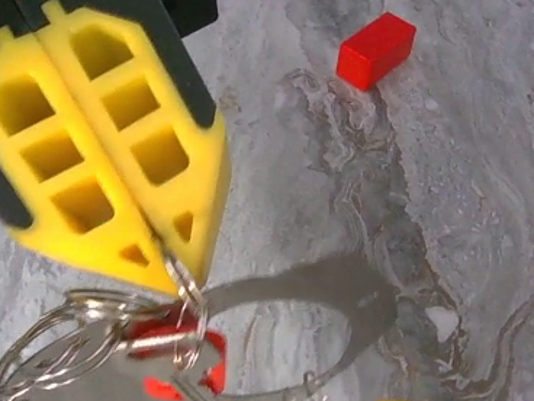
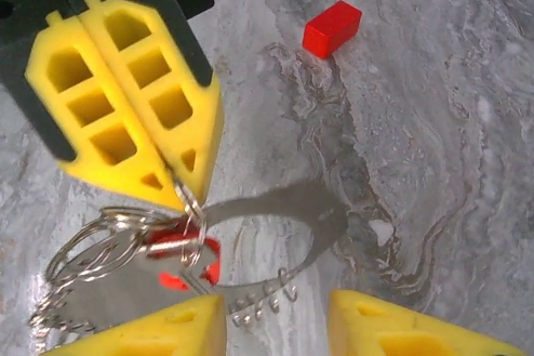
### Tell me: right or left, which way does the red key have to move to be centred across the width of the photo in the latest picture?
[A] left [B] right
[B] right

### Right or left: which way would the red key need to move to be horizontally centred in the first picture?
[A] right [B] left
[A] right

